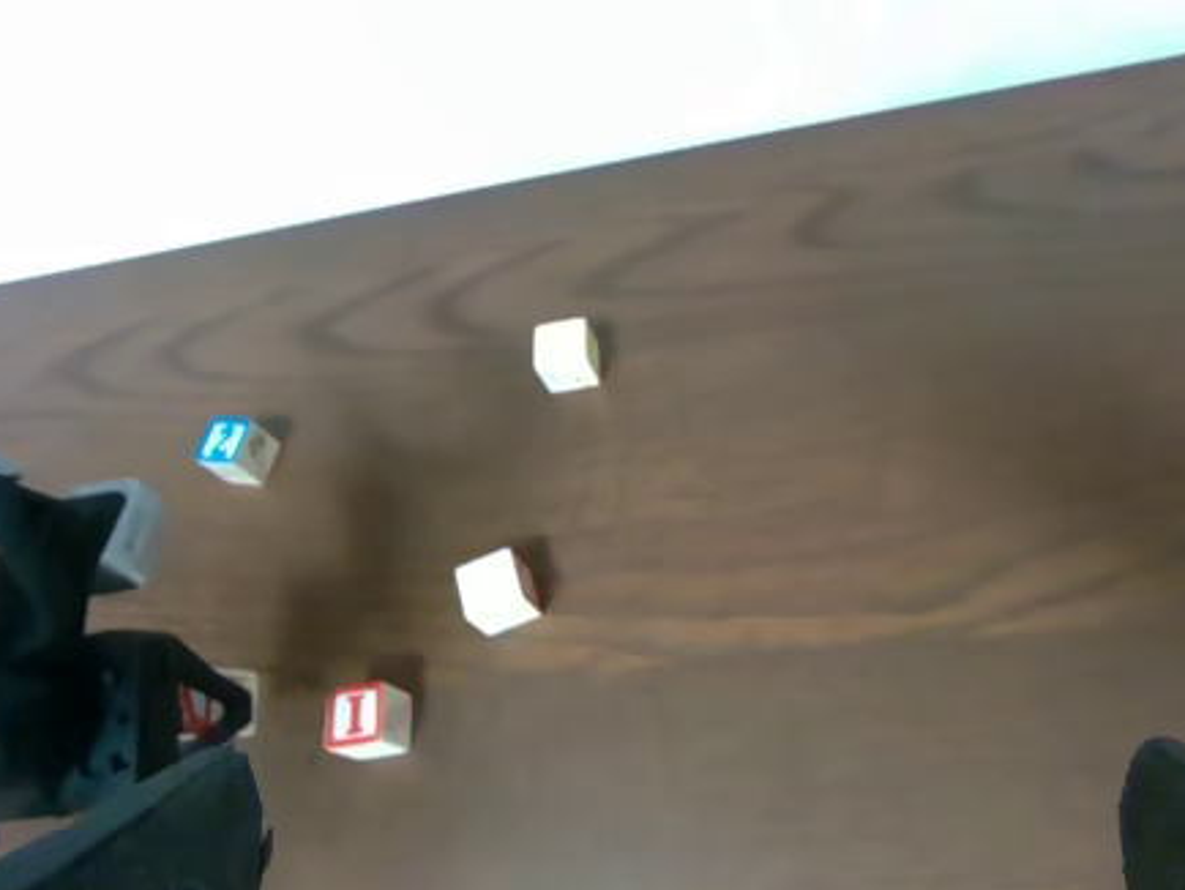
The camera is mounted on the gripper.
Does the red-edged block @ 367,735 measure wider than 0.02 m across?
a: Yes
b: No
a
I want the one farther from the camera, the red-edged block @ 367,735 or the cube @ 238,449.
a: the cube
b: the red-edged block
a
